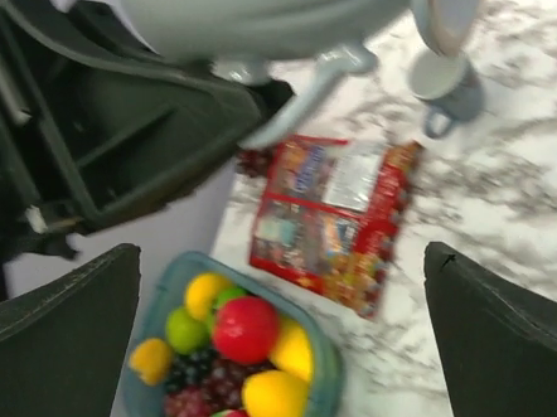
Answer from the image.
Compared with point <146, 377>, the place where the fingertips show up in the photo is higher.
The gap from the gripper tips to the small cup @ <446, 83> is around 16.7in.
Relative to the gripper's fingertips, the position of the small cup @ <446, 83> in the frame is higher.
